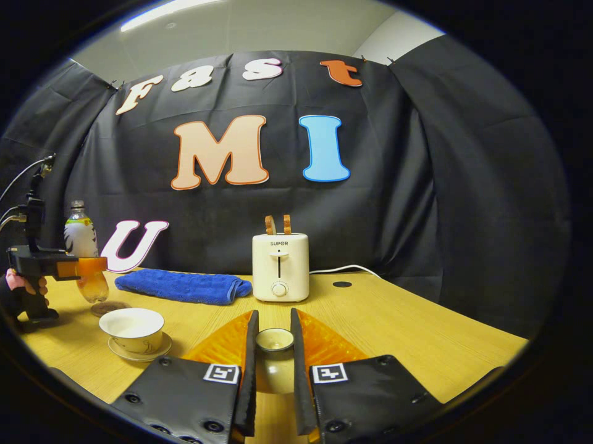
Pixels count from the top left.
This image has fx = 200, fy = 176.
The breadth of the white toaster is about 0.129 metres.
Of the white toaster and the teacup at (132, 325), the more remote from the camera is the white toaster.
The blue towel has a depth from the camera of 0.455 metres.
